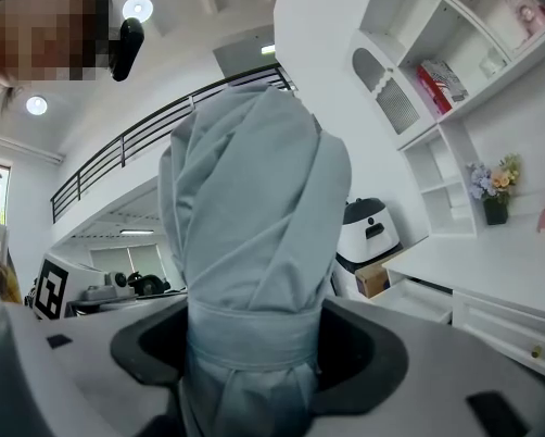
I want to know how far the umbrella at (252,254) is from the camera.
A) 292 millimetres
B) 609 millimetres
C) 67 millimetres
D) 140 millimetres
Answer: C)
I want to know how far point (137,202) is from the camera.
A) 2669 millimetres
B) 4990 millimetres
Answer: A)
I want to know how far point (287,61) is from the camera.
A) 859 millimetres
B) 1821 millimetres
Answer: B)
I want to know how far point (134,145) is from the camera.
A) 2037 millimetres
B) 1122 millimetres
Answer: A)
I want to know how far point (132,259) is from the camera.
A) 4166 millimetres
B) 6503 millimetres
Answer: A)
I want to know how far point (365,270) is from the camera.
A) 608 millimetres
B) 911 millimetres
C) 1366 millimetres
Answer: B)
